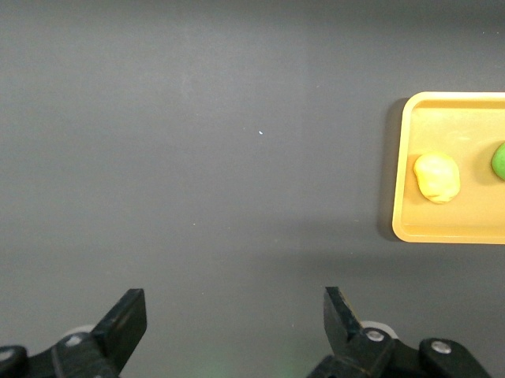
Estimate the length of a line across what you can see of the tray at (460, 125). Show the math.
Real size ~ 26.3 cm
Opposite edges: (448, 92), (448, 242)
Size in pixels = 242 - 92 = 150 px
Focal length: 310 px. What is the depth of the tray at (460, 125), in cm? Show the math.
Depth = focal length * real size / size in pixels = 310 * 26.3 / 150 = 54.4 cm
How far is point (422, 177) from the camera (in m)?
0.52
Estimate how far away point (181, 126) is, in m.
0.56
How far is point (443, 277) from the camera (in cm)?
59.1
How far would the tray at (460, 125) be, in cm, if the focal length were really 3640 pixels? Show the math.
Depth = focal length * real size / size in pixels = 3640 * 26.3 / 150 = 638.2 cm
